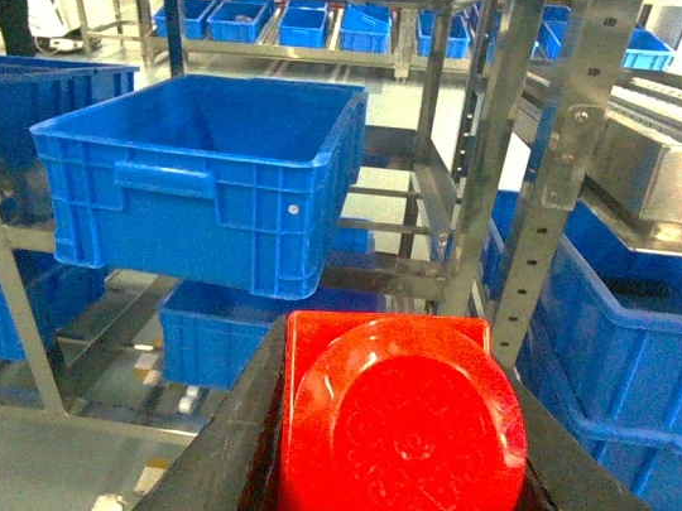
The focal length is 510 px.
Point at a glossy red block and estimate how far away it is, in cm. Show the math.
Position in the image: (403, 417)
Endpoints: (284, 410), (521, 419)
Size in the image = sqrt((521 - 284)^2 + (419 - 410)^2) = 237 px
Real size ≈ 3.1 cm
Distance = focal length * real size / size in the image = 510 * 3.1 / 237 = 6.7 cm
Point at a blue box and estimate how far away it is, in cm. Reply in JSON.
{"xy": [211, 179], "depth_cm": 50.2}
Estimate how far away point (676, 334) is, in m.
0.588
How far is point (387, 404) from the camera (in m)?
0.063
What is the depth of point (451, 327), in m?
0.075
